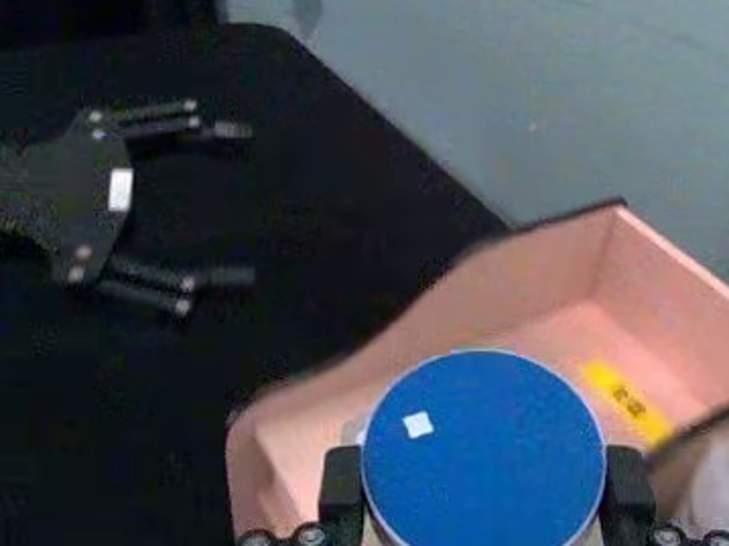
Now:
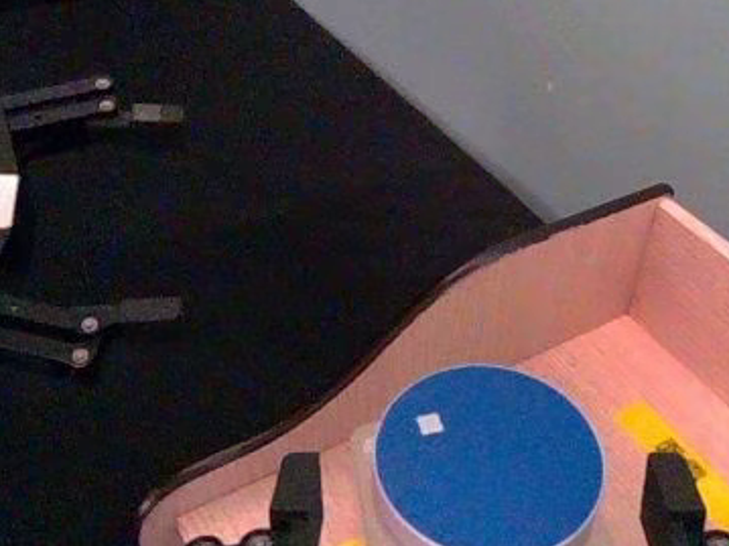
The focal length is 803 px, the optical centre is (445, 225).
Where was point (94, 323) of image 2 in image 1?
[191, 284]
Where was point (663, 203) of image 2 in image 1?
[618, 211]
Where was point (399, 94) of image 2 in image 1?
[398, 130]
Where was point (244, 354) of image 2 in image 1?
[271, 337]
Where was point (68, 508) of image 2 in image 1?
[130, 450]
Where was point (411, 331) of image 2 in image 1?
[429, 297]
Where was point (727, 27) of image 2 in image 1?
[676, 82]
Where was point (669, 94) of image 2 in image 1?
[629, 135]
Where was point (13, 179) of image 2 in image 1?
[128, 174]
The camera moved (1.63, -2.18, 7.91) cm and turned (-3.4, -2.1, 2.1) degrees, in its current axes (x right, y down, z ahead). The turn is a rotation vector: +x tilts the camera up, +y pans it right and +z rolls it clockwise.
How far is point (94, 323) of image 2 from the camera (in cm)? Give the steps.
Same point in image 1: (191, 284)
Lens distortion: small
Corrected for the turn = (191, 284) rotated by (3.4, 2.1, -2.1) degrees = (225, 244)
Shift in x = 225 − 94 = 131 px
Pixels from centre = 225 − 445 = -220 px
Depth = (focal length × move right − pixels from centre × move ahead) / shift = (803 × 1.63 − (-220) × 7.91) / 131 = (1308.89 − (-1740.2)) / 131 = 3049.09 / 131 = 23.3 cm
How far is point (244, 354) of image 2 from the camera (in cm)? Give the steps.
Same point in image 1: (271, 337)
Lens distortion: small
Corrected for the turn = (271, 337) rotated by (3.4, 2.1, -2.1) degrees = (306, 294)
Shift in x = 306 − 244 = 62 px
Pixels from centre = 306 − 445 = -139 px
Depth = (focal length × move right − pixels from centre × move ahead) / shift = (803 × 1.63 − (-139) × 7.91) / 62 = (1308.89 − (-1099.49)) / 62 = 2408.38 / 62 = 38.8 cm
